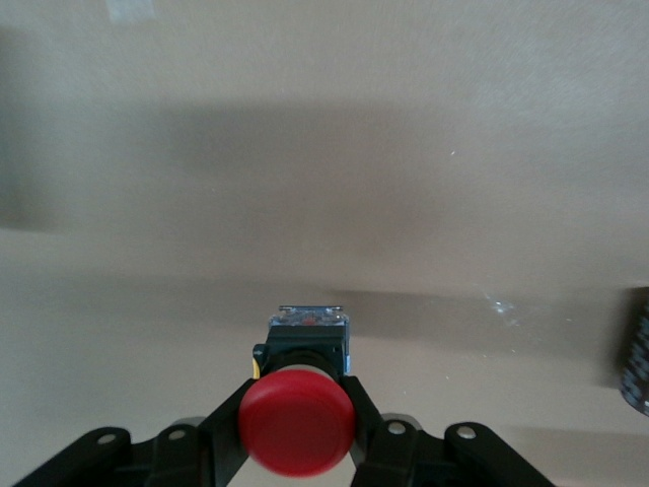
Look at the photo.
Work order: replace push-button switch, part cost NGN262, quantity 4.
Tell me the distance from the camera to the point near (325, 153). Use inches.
7.7

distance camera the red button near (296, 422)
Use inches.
4.8

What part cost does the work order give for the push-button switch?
The work order gives a part cost of NGN262.

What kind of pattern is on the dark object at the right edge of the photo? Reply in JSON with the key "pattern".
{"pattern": "light marks on a dark background"}

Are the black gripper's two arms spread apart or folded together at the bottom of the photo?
Spread apart

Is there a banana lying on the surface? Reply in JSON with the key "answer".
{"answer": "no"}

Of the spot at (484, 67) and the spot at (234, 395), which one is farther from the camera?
spot at (484, 67)

